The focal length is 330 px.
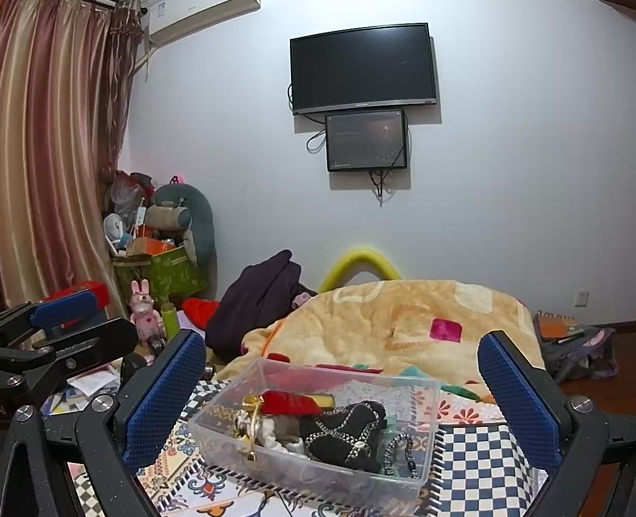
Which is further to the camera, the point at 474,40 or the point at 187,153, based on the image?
the point at 187,153

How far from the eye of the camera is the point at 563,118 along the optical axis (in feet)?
3.956

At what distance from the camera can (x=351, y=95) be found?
57.39 inches

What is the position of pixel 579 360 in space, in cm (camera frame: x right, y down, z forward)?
(117.7, 48.9, 108.3)

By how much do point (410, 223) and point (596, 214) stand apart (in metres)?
1.069

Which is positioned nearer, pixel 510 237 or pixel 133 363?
pixel 133 363

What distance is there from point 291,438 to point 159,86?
2.325m

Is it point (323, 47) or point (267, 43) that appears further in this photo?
point (267, 43)

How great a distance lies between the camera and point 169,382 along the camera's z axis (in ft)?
0.293

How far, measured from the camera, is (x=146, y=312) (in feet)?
3.730

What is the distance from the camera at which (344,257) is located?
1.753 metres

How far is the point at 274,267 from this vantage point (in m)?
1.191

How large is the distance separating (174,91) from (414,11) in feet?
5.131

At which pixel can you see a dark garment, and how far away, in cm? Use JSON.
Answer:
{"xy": [260, 301], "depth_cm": 104.5}

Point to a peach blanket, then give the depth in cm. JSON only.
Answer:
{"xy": [402, 322], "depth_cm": 84.9}

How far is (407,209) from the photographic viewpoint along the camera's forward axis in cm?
159.9

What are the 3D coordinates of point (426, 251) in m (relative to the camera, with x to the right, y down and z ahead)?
(0.556, -0.034, 1.625)

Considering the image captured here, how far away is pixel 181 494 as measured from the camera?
0.933 ft

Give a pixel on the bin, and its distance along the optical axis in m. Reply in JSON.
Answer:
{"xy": [318, 433], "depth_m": 0.297}

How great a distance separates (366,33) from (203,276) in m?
1.672
